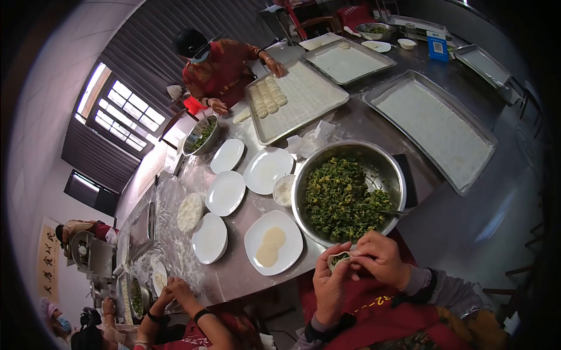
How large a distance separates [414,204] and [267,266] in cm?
44.3

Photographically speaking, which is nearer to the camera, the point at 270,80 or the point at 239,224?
the point at 239,224

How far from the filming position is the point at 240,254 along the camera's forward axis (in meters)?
0.570

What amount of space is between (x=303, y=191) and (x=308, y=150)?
0.157m

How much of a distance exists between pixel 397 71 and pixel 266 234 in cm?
84.4

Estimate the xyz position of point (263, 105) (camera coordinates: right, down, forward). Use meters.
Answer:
(-0.081, -0.403, 0.788)

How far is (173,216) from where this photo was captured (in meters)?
0.812

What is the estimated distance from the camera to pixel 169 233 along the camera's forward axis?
78.2 cm

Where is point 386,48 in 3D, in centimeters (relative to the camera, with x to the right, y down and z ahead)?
(56.9, -76.8, 60.5)

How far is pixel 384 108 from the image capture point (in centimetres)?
51.5

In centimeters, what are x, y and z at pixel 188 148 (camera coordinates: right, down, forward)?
(-52.6, -24.4, 92.0)

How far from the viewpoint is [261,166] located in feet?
2.029

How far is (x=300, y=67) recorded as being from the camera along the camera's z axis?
0.819 meters

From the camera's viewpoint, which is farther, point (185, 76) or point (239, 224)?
point (185, 76)

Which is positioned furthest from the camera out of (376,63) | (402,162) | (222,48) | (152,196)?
(152,196)

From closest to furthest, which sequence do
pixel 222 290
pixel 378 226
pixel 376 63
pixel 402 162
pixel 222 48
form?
pixel 378 226
pixel 402 162
pixel 222 290
pixel 376 63
pixel 222 48

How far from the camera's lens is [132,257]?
89.3 centimetres

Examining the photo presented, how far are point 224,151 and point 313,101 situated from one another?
436mm

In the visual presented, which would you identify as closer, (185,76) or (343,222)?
(343,222)

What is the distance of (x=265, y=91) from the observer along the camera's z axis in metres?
0.840

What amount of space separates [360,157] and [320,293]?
382 mm

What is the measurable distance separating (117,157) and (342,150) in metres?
4.016

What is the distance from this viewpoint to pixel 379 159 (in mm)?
420
